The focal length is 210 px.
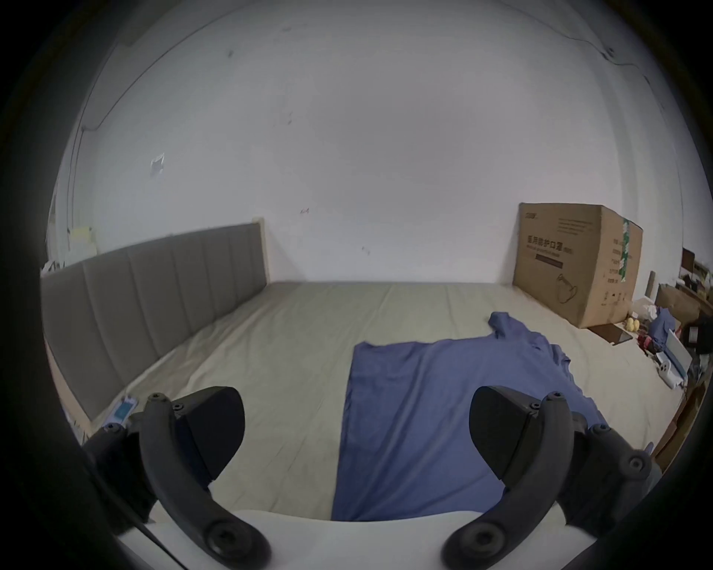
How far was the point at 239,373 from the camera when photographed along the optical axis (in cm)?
43.9

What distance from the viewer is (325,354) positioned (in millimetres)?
530

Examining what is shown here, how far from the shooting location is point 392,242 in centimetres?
109.2

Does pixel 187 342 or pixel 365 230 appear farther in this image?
pixel 365 230

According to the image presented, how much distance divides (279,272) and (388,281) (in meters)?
0.65

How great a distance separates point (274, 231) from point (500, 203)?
4.243 feet

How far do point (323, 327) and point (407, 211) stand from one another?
73.4cm

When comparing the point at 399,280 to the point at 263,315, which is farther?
the point at 399,280

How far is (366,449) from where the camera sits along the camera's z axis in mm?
273

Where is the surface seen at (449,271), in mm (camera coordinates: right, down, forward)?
(517, -82, 1102)

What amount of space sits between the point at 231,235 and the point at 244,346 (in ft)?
1.77

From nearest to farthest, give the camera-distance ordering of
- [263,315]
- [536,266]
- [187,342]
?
[187,342] → [263,315] → [536,266]

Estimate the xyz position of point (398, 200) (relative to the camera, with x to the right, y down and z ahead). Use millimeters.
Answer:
(212, -442, 1019)

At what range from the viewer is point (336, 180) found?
3.336 feet

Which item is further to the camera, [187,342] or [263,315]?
[263,315]

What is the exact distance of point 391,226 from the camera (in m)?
1.06

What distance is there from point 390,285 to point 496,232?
689 millimetres

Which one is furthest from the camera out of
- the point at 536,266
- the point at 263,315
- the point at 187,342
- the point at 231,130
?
the point at 231,130

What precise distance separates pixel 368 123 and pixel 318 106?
12.29 inches

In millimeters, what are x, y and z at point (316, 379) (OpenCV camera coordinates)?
(-91, 212, 441)

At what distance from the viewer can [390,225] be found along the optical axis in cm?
106.4

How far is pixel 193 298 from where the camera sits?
60.2 centimetres

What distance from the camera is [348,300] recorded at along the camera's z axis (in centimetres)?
89.9
